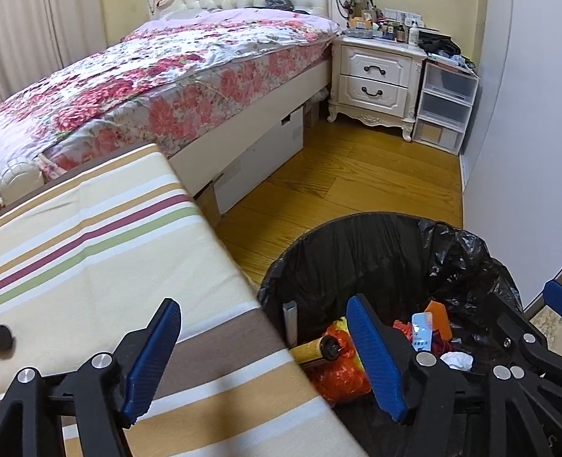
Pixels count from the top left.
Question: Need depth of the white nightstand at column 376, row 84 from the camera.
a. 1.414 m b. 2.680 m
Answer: a

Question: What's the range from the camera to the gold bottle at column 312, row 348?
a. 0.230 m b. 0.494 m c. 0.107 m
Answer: a

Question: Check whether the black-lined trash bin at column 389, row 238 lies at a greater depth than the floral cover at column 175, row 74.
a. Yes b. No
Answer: b

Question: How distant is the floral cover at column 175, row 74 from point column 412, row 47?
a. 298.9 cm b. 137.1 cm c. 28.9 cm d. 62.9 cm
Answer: b

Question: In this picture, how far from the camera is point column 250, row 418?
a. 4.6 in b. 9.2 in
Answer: a

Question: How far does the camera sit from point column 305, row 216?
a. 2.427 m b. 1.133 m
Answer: b

